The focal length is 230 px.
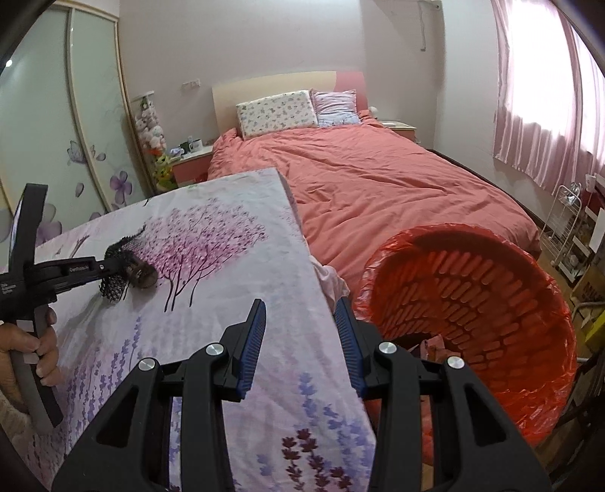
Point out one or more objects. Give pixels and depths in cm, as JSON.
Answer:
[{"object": "waste basket", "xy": [473, 299], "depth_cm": 27.9}]

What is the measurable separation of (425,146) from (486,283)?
2951 mm

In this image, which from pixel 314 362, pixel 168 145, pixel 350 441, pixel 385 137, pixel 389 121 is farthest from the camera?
pixel 389 121

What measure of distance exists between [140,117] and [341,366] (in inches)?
92.25

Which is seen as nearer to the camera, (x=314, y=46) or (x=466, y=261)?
(x=466, y=261)

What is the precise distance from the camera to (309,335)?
0.527ft

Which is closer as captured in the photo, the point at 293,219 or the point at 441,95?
the point at 293,219

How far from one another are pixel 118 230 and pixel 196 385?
1.337ft

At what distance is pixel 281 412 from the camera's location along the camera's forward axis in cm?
11.8

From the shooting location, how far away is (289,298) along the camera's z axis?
190 mm

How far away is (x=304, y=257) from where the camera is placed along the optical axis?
22.7 cm

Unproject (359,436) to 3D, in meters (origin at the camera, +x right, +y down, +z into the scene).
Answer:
(0.033, 0.111, 0.100)

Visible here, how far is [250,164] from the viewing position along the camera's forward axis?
1.239 metres

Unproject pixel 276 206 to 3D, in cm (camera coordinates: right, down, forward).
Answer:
(-3.4, -5.4, 31.1)

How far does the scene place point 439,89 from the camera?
79.27 inches

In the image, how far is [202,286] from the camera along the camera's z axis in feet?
0.682

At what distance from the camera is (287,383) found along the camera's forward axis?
13.4 cm

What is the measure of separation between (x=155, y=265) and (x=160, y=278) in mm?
30
